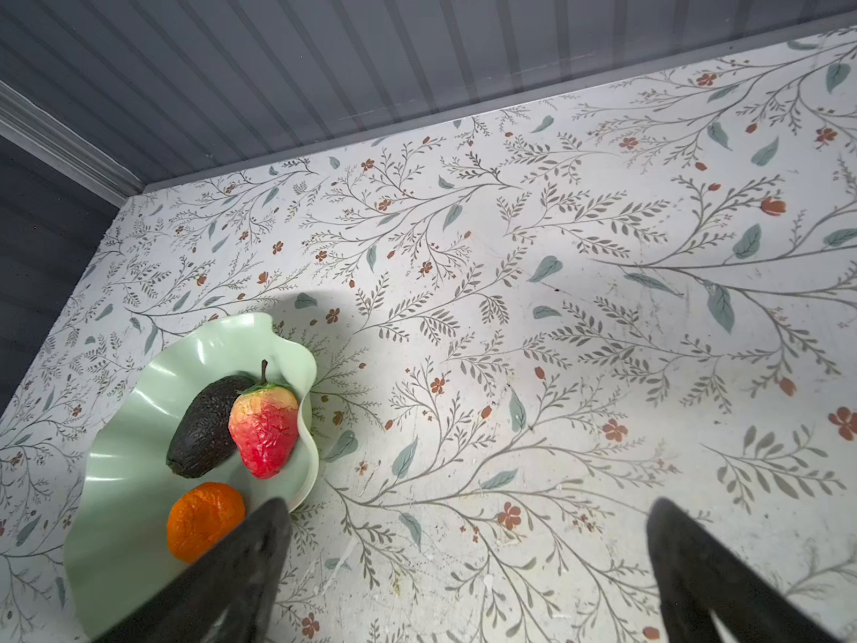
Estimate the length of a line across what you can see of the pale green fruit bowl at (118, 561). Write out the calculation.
True size ≈ 23.0 cm
Opposite edges: (68, 533), (316, 372)
Size in pixels = √((316 - 68)² + (533 - 372)²) = 296 px
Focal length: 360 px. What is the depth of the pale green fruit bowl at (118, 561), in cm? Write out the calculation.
Distance from the camera = focal length × true size / size in pixels = 360 × 23.0 / 296 = 28.0 cm
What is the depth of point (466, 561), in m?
0.244
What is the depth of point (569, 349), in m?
0.279
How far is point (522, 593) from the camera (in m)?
0.227
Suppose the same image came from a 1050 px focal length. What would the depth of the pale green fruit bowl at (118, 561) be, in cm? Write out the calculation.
Distance from the camera = focal length × true size / size in pixels = 1050 × 23.0 / 296 = 81.6 cm
